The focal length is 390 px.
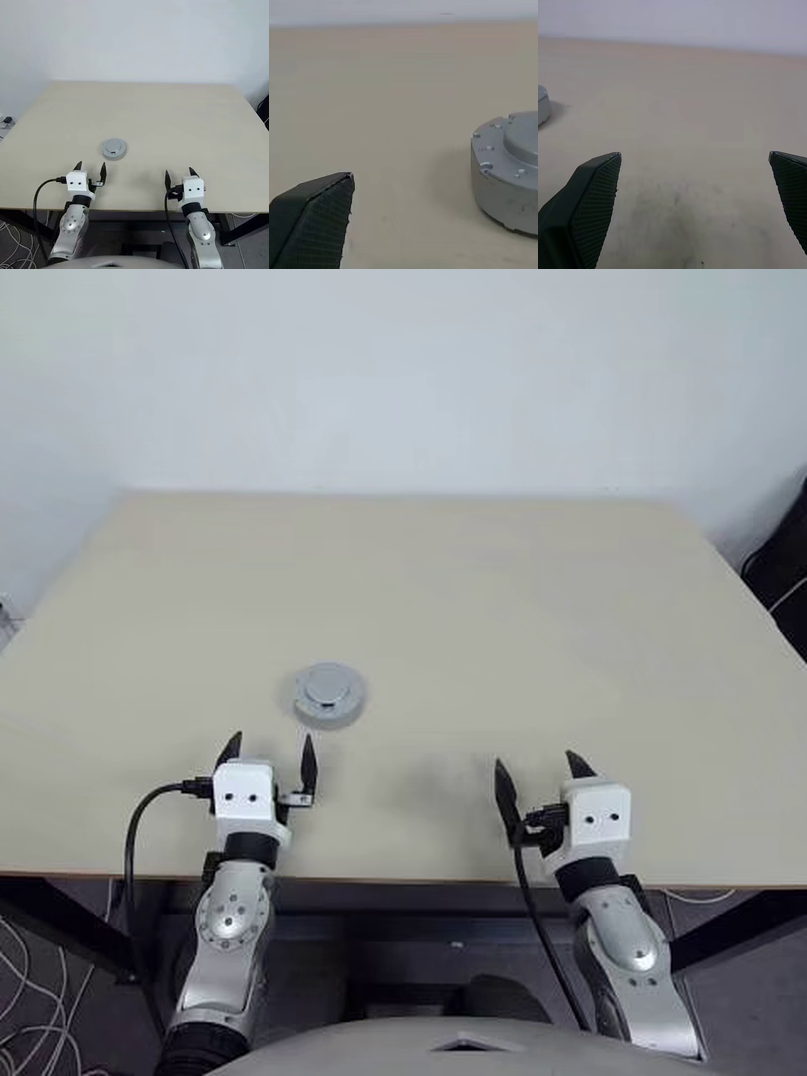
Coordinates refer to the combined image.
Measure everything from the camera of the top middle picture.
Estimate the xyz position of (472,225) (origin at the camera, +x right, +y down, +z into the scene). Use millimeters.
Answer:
(36, 48, 200)

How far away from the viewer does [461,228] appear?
7.85 inches

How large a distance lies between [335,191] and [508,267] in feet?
0.36

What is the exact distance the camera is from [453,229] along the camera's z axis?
7.81 inches

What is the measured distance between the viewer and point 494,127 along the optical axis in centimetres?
22.2

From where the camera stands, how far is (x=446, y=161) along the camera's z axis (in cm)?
25.9

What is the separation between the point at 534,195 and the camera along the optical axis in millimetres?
167

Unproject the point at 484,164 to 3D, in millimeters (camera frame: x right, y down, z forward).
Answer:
(40, 15, 191)

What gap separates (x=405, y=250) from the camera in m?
0.19

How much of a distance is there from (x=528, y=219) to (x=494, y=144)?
0.04 meters

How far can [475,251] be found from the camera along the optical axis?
0.18m

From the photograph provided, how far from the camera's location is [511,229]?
0.19m

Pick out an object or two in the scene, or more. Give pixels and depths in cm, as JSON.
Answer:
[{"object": "motor housing", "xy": [533, 207], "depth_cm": 17.1}]
